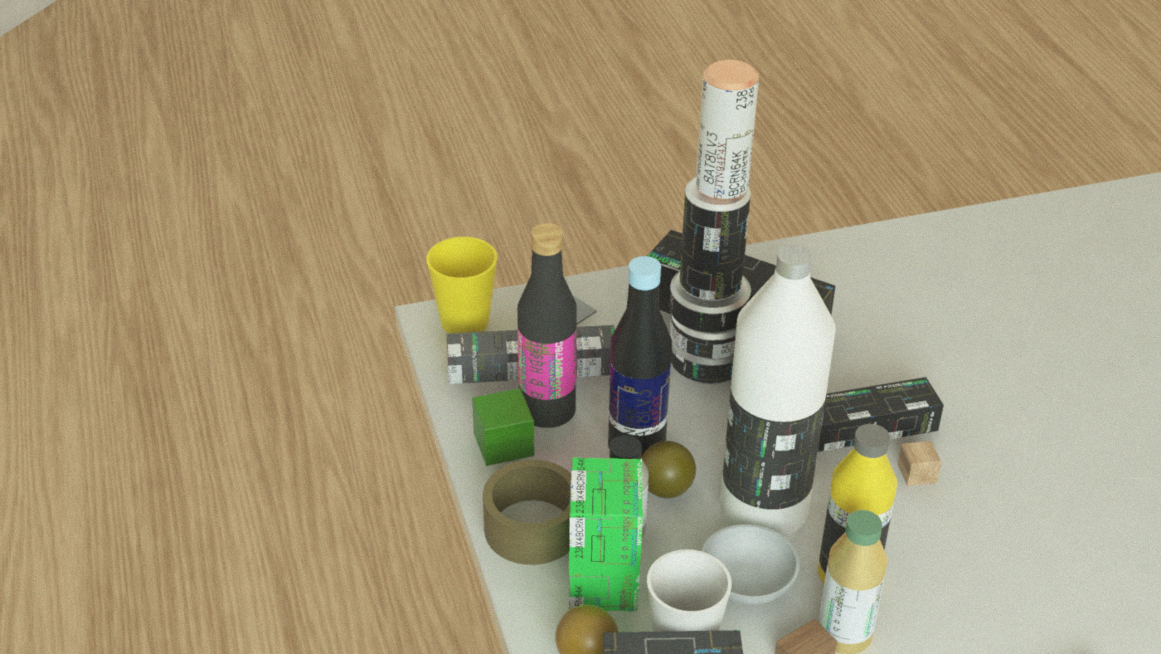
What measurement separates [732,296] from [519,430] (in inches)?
10.52

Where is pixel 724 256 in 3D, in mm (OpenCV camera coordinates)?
(146, -71, 1605)

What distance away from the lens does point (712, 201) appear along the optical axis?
5.161ft

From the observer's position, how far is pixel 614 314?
1.79m

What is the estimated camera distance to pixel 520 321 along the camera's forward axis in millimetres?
1577

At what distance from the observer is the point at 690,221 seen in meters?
1.59

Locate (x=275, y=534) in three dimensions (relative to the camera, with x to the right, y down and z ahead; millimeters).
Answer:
(-541, 367, 2799)

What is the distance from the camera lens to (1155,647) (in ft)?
4.70

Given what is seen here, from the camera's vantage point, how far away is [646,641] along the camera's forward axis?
4.388ft

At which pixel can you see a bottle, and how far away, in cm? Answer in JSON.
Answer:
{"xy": [640, 361], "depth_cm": 152.0}

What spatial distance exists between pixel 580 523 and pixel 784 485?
0.22 m

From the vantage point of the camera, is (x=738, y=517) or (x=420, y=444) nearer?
(x=738, y=517)

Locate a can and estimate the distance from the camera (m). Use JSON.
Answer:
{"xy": [726, 129], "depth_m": 1.516}

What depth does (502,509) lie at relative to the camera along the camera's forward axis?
1555mm

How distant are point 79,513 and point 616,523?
1.73 metres

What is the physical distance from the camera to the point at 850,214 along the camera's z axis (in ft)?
11.70

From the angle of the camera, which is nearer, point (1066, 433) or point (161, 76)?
point (1066, 433)

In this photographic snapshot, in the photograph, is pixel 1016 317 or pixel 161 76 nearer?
pixel 1016 317

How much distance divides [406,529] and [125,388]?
68.9 cm
